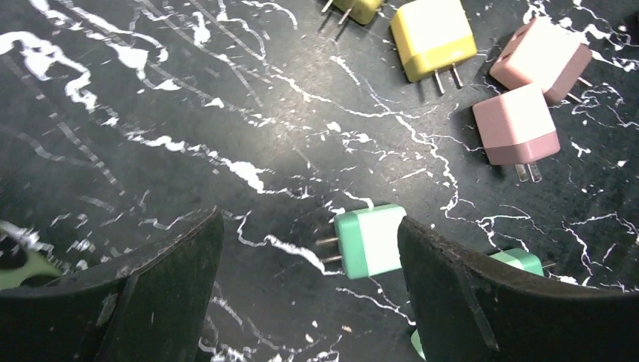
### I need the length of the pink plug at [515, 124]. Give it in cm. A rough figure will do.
6 centimetres

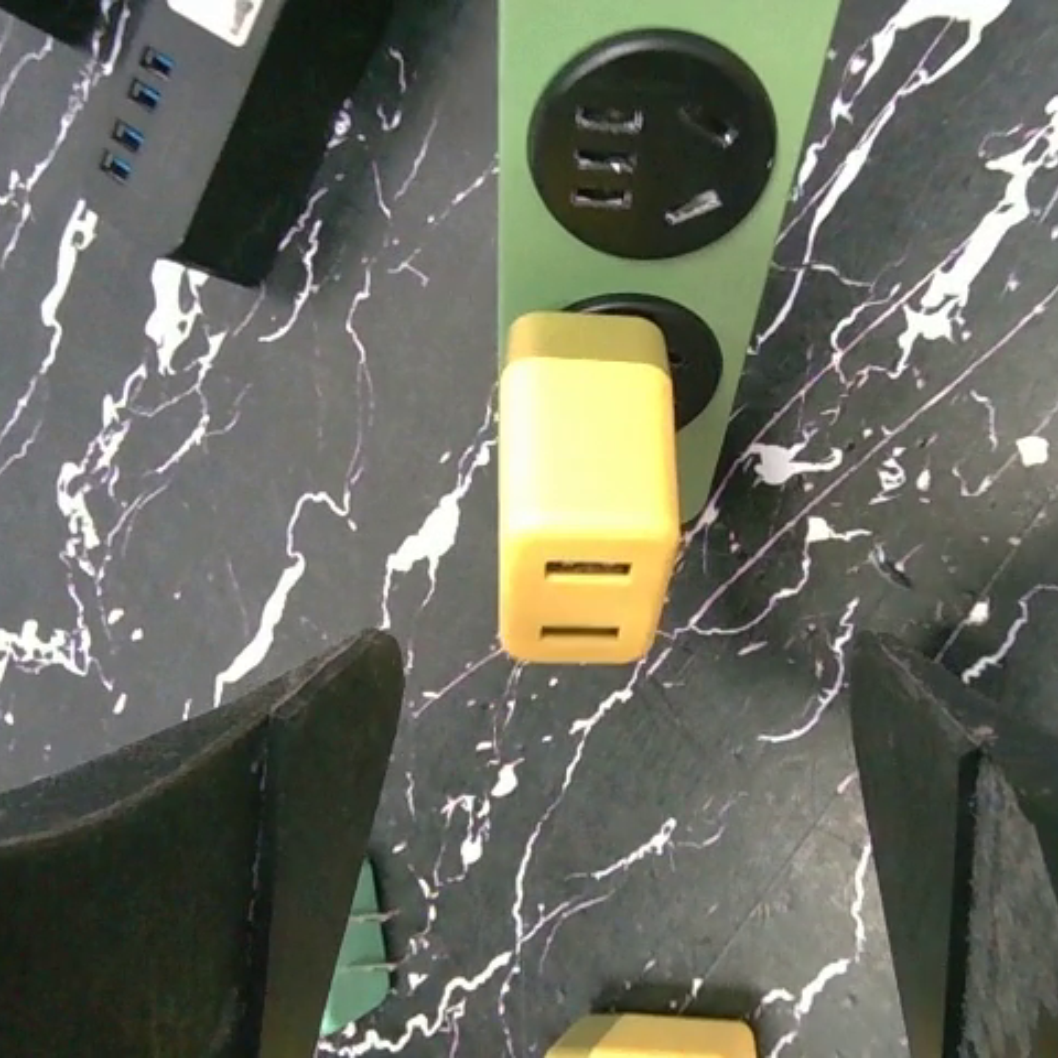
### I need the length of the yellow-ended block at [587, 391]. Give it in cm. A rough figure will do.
6 centimetres

